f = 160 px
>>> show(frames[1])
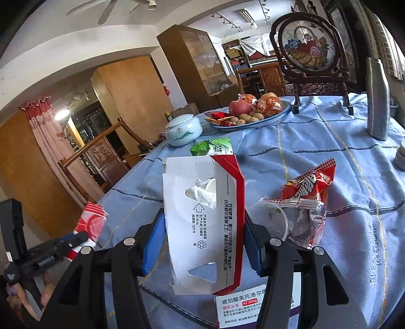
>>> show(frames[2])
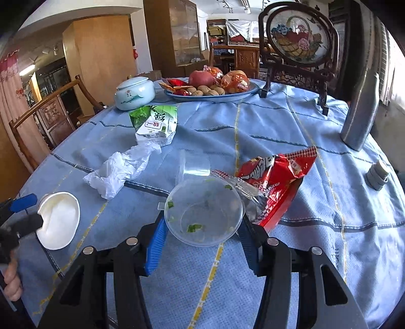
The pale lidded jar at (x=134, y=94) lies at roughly 372 mm from the camera.
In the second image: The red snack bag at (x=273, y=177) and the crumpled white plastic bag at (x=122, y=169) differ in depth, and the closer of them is the red snack bag.
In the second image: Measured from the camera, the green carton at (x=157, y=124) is 236 mm away.
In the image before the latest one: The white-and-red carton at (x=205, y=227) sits 103 mm from the camera.
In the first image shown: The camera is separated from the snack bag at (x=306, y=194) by 132 mm.
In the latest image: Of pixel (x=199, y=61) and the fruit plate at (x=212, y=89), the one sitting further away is pixel (x=199, y=61).
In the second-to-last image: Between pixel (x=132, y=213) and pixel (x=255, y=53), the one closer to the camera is pixel (x=132, y=213).
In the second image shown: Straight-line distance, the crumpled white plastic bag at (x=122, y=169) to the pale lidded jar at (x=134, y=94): 309 mm.
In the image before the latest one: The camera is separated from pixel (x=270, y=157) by 288 mm.
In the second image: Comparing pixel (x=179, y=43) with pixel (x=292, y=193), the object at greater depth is pixel (x=179, y=43).
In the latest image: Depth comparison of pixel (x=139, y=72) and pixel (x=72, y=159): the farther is pixel (x=139, y=72).
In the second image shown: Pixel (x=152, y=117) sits 231 mm from the camera.
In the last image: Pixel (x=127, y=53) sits 1649 mm from the camera.
